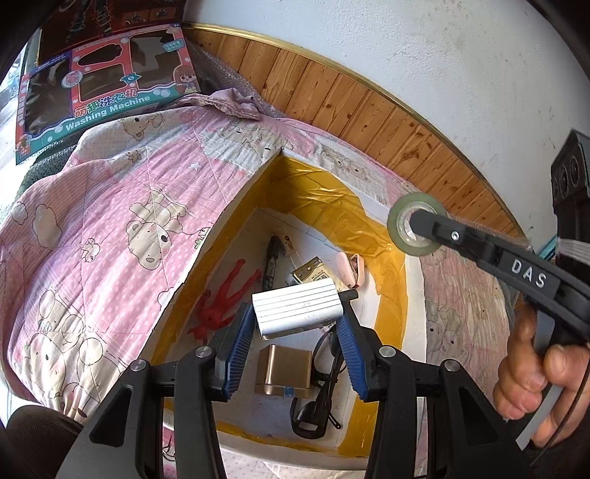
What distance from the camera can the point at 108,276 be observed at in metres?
0.204

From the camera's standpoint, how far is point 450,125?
49.5cm

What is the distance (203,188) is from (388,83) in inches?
22.16

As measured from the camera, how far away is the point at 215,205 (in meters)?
0.332

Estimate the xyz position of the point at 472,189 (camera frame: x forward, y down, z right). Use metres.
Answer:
(0.619, -0.219, 0.654)

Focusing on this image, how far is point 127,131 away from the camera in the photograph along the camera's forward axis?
11.93 inches

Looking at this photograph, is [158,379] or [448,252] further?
[448,252]

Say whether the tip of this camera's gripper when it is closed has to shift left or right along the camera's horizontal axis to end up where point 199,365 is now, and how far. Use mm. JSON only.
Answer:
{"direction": "left", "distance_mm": 34}

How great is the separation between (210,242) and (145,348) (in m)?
0.104

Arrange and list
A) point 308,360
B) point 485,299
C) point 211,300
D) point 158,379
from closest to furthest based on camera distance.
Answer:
point 158,379 < point 308,360 < point 211,300 < point 485,299

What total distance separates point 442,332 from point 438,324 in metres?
0.019

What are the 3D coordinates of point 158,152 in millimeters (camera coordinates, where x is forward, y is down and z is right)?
(343, -183, -257)

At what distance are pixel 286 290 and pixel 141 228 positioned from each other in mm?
255

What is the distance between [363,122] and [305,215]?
0.440 metres

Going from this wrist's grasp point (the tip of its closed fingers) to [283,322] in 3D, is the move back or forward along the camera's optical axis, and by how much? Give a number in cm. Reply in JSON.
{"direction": "back", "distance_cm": 2.9}

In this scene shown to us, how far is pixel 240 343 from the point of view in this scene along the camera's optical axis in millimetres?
89

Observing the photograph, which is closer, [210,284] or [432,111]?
[210,284]

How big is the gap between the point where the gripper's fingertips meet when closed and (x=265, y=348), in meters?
0.112

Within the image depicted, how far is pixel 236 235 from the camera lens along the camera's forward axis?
0.297 metres

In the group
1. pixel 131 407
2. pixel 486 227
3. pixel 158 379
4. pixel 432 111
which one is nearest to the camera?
pixel 131 407

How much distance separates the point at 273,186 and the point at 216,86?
0.487 metres

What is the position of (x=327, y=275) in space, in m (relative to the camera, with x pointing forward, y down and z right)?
(0.290, 0.034, 0.042)

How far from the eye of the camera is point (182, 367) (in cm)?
6.6

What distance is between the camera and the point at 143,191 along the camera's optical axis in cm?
29.0

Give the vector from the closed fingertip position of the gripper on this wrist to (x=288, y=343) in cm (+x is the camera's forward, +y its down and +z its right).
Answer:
(12.8, 7.9, -0.8)

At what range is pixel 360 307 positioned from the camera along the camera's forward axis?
335 mm

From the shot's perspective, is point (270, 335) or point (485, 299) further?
point (485, 299)
